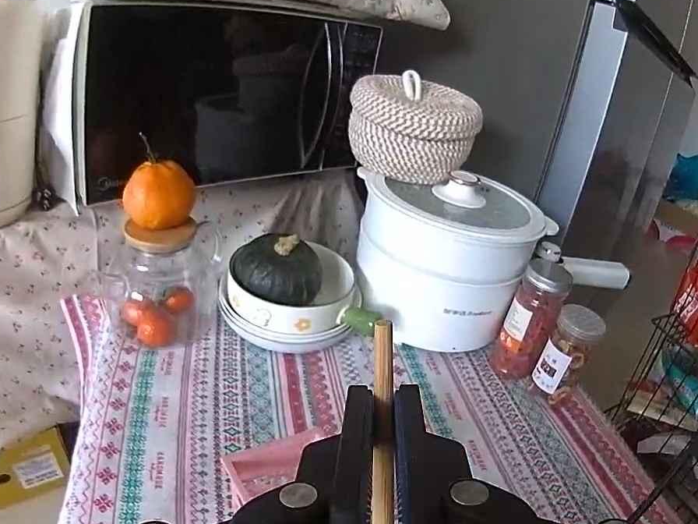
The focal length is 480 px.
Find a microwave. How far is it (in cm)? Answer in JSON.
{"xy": [236, 87], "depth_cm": 58.5}
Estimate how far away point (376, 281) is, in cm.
58.5
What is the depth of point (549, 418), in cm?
54.2
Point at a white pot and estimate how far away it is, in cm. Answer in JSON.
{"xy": [444, 256], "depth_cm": 52.5}
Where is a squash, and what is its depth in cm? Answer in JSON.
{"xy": [280, 270], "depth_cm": 52.0}
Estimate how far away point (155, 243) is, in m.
0.461
